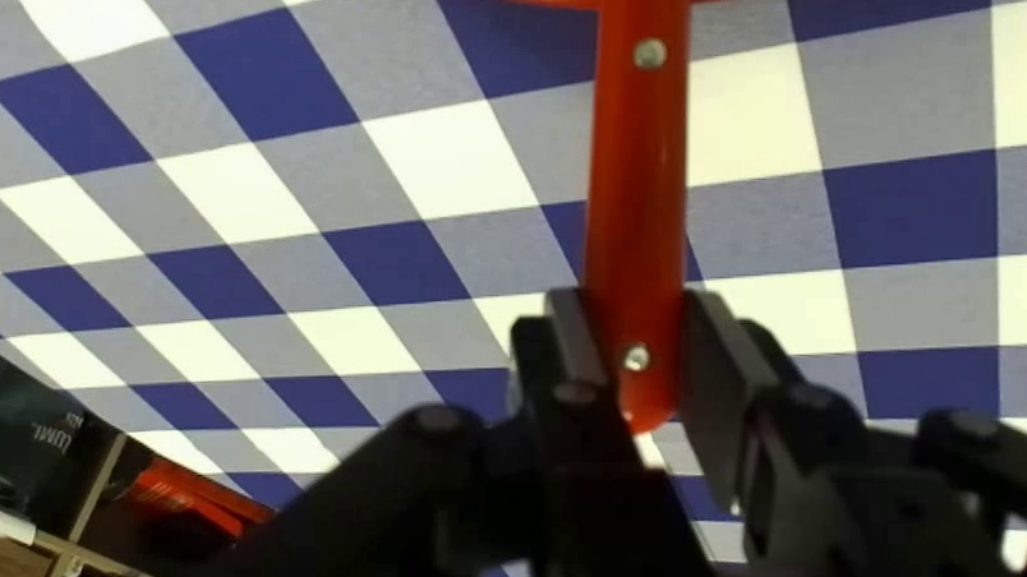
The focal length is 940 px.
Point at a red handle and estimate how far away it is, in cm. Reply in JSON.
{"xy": [638, 156], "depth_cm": 15.4}
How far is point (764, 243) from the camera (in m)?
0.28
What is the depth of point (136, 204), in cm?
34.2
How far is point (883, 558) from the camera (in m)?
0.09
